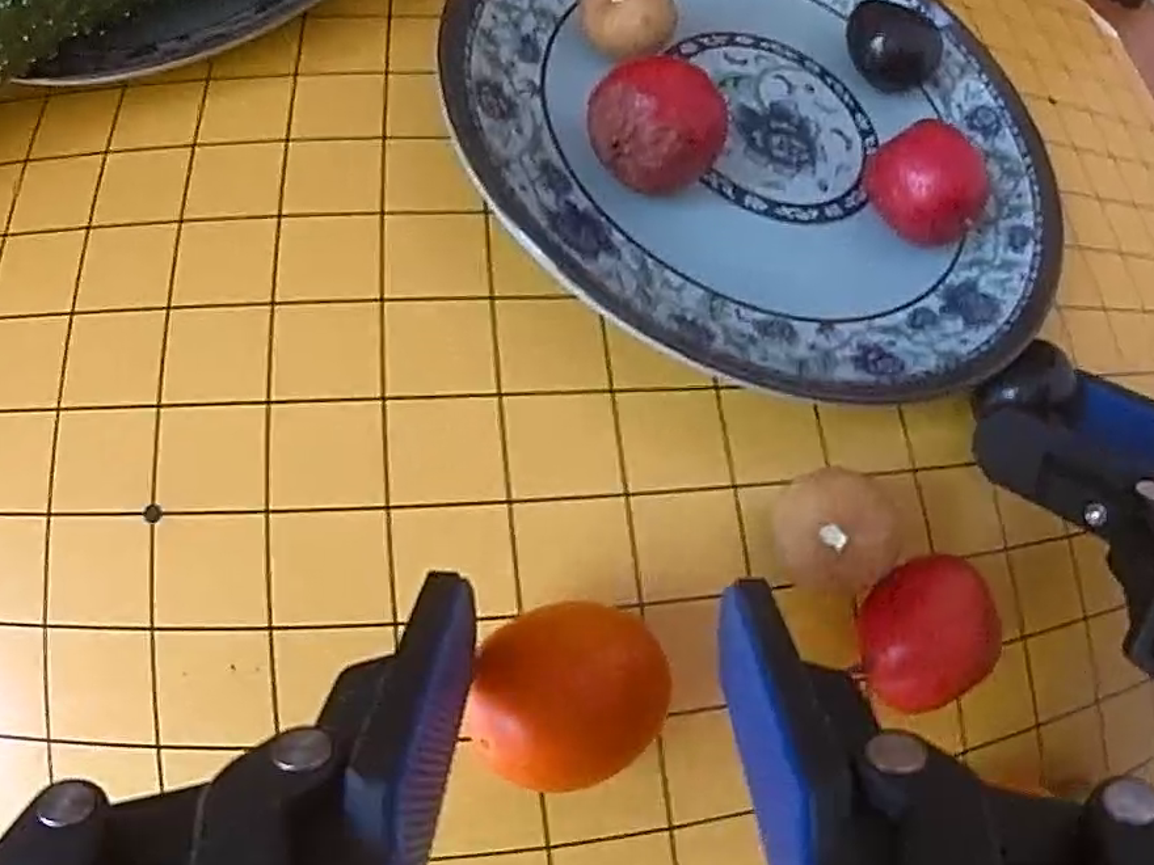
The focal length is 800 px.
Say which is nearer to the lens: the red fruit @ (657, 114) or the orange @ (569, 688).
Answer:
Between the red fruit @ (657, 114) and the orange @ (569, 688), the one that comes first in depth is the orange.
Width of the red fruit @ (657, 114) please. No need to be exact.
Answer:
The red fruit @ (657, 114) measures 3 centimeters across.
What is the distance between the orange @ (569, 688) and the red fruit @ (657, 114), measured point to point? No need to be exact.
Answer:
The orange @ (569, 688) and the red fruit @ (657, 114) sit about 11 centimeters from each other.
